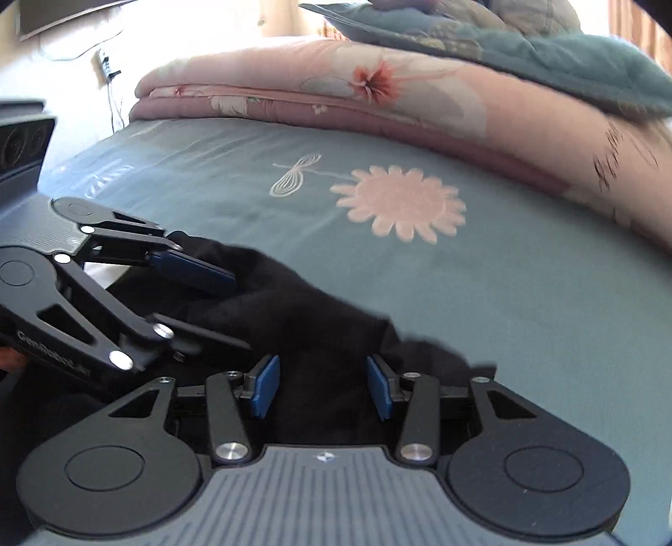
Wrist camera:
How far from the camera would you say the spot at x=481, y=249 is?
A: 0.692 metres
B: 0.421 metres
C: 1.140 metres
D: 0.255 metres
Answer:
D
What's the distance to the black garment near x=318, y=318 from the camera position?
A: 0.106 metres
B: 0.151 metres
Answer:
B
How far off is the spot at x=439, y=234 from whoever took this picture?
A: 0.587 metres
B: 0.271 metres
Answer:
B
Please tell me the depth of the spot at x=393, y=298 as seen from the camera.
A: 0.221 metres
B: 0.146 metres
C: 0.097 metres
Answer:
A
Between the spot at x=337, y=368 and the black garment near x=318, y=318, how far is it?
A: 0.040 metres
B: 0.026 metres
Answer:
B
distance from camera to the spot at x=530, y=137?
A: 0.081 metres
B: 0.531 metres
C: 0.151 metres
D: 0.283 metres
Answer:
D
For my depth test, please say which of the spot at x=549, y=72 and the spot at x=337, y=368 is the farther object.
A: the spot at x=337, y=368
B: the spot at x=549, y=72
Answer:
B
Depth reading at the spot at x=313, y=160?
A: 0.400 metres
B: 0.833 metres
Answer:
A
